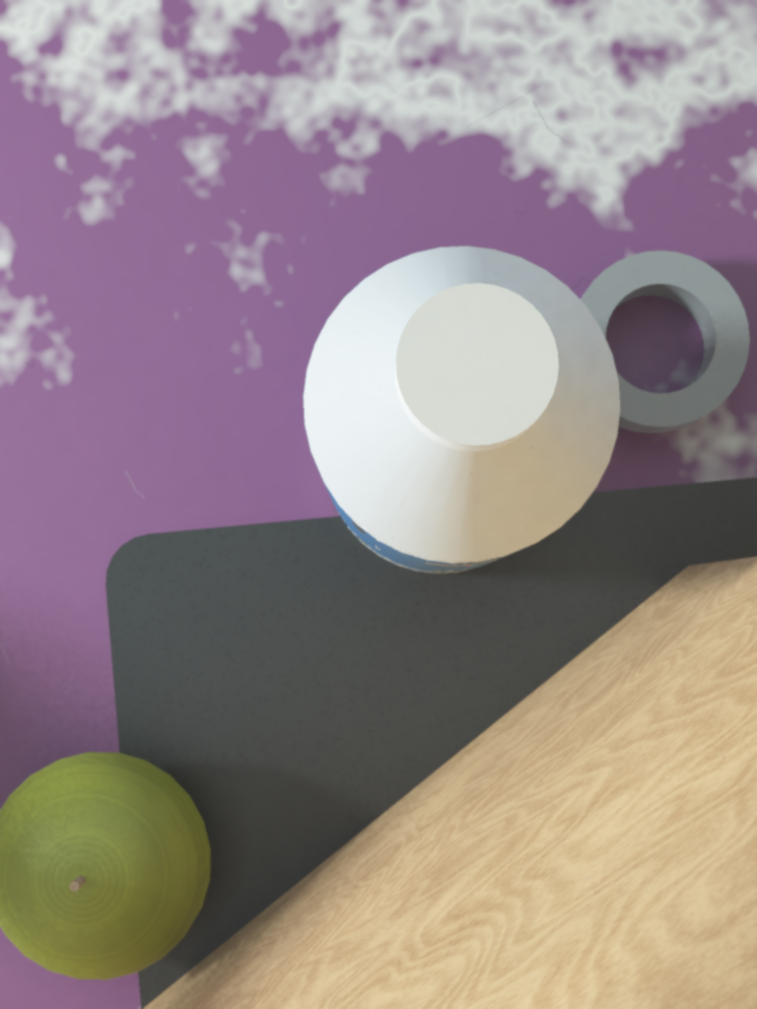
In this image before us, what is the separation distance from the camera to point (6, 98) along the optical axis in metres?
0.53

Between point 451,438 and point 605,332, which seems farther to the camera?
point 605,332

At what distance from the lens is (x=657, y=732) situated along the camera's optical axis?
311 millimetres

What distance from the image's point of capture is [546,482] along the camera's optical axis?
36.7 cm

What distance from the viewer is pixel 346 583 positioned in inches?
20.66

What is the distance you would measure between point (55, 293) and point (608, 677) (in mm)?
212

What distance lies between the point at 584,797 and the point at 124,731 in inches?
9.59

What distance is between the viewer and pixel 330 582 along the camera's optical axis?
1.722 feet

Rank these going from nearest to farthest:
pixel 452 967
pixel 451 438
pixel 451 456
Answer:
pixel 452 967
pixel 451 438
pixel 451 456

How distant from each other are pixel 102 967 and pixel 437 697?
0.12 m

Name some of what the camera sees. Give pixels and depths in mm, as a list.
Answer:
- bottle [460, 407]: 324 mm

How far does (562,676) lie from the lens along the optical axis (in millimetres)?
503

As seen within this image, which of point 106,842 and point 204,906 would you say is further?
point 204,906

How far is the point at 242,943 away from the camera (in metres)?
0.48

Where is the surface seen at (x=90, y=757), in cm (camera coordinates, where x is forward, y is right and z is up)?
(48.7, -7.9, -7.0)

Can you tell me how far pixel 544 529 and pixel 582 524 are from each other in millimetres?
146

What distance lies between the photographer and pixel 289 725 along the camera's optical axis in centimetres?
52.2

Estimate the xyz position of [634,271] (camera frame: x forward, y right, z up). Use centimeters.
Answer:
(51.2, 7.4, 6.7)
